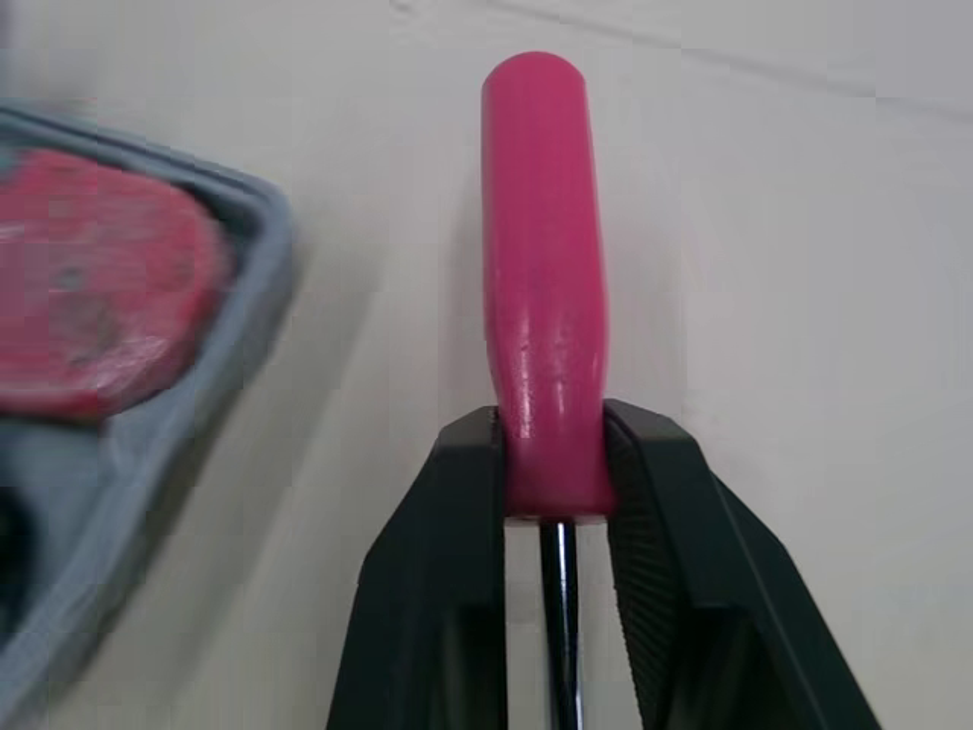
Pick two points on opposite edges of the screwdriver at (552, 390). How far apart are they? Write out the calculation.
True size ≈ 1.7 cm
Endpoints: (497, 393), (602, 388)
Size in the image = √((602 - 497)² + (393 - 388)²) = 105 px
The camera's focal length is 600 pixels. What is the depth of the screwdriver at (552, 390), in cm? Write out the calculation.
Distance from the camera = focal length × true size / size in the image = 600 × 1.7 / 105 = 9.7 cm
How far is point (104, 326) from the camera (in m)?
0.124
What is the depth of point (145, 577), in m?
0.120
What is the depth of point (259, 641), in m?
0.120
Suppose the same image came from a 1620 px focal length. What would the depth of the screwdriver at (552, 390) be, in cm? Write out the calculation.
Distance from the camera = focal length × true size / size in the image = 1620 × 1.7 / 105 = 26.2 cm
